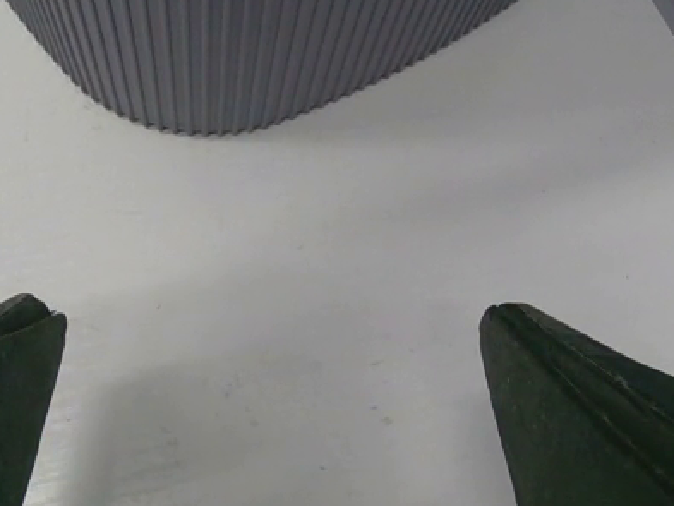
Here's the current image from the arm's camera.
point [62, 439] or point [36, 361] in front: point [36, 361]
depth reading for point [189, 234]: 0.214 meters
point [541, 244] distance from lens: 0.235 meters
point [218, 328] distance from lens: 0.203 meters
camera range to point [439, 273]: 0.223 meters
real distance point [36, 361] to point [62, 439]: 0.057 meters
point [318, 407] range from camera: 0.199 meters
